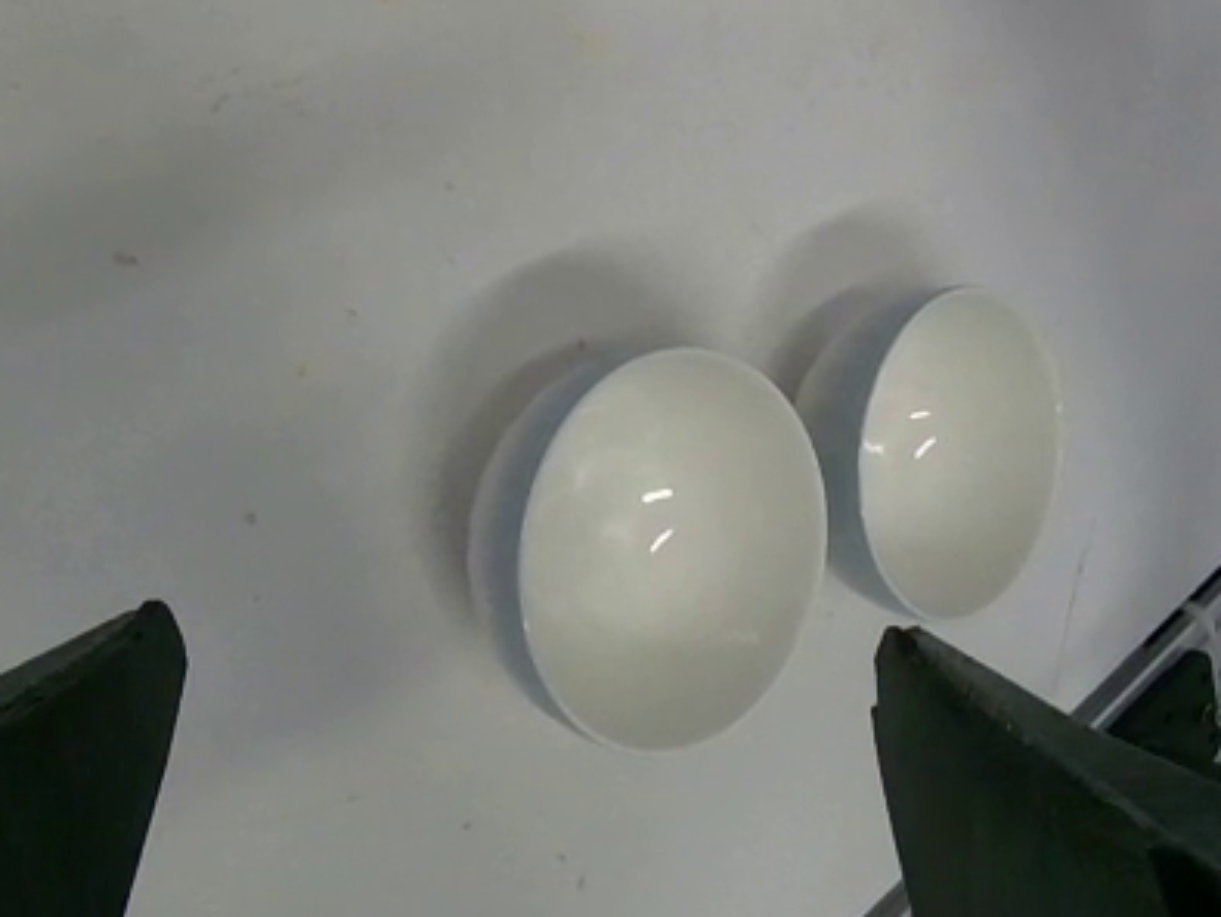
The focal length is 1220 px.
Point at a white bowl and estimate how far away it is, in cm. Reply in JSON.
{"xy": [649, 509], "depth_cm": 39.8}
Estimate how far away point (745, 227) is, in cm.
43.1
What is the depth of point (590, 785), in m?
0.417
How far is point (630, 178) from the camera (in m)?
0.397
